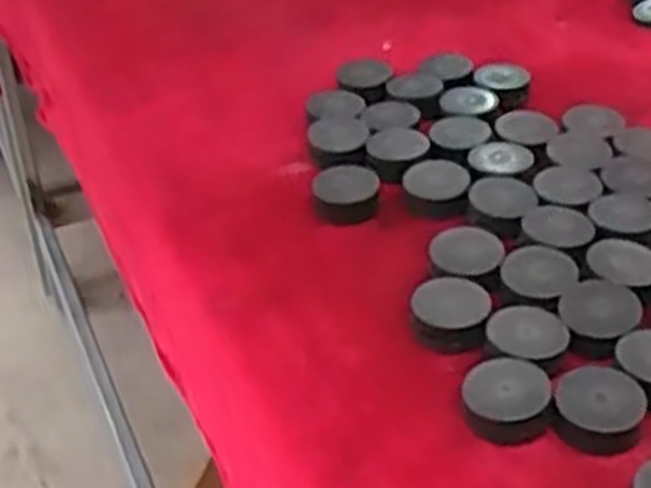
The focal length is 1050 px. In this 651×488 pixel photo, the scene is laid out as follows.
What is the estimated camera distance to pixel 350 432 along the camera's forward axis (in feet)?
1.300

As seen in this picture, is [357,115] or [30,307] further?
[30,307]

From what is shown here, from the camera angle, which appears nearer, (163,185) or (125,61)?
(163,185)

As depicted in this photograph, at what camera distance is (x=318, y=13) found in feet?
2.324

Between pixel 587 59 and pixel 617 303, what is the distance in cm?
25.2

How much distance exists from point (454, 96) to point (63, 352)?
4.073 ft

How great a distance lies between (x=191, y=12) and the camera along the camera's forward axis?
0.680 metres

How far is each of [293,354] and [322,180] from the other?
0.372 ft

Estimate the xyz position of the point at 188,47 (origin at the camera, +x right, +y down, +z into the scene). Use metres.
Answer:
(-0.083, -0.120, 0.635)

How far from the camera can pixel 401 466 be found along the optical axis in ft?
1.243

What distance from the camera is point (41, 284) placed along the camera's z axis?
168.1 centimetres

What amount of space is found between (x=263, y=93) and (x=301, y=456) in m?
0.280

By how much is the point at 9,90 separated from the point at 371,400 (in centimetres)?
127.8

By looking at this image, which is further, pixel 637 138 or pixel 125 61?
pixel 125 61

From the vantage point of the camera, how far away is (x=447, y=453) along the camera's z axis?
15.09 inches

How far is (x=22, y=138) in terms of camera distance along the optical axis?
1.699 metres

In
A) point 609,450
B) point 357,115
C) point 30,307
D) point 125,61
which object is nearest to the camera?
point 609,450

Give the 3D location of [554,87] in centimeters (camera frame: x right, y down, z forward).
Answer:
(13.3, -9.1, 60.1)

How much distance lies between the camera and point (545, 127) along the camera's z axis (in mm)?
555

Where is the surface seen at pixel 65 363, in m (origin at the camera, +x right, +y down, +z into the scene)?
(-0.419, 0.192, 1.704)

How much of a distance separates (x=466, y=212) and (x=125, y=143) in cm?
23.4

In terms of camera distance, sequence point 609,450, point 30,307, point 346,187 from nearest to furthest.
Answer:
point 609,450, point 346,187, point 30,307

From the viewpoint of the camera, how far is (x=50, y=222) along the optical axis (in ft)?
5.428
